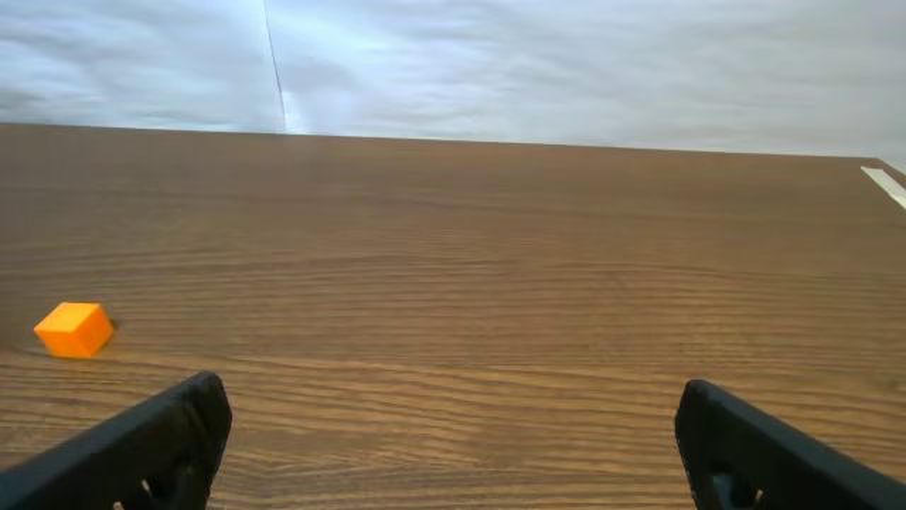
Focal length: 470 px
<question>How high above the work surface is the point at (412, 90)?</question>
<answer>Its height is 6.5 cm.</answer>
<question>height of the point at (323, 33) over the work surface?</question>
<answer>It's 12.8 cm up.</answer>
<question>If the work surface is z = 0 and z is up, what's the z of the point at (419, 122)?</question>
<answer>Its height is 2.4 cm.</answer>
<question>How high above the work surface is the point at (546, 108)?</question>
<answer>Its height is 5.1 cm.</answer>
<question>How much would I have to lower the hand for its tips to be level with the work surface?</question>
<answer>The tips are 16.7 cm up.</answer>
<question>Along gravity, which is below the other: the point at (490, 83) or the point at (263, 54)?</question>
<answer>The point at (490, 83) is lower.</answer>
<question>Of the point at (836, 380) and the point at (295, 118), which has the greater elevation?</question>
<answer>The point at (295, 118) is higher.</answer>
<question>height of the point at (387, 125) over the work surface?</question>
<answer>Its height is 1.7 cm.</answer>
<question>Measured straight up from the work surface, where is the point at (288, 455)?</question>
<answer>It's 0.0 cm up.</answer>
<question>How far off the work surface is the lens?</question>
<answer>It's 25.1 cm up.</answer>
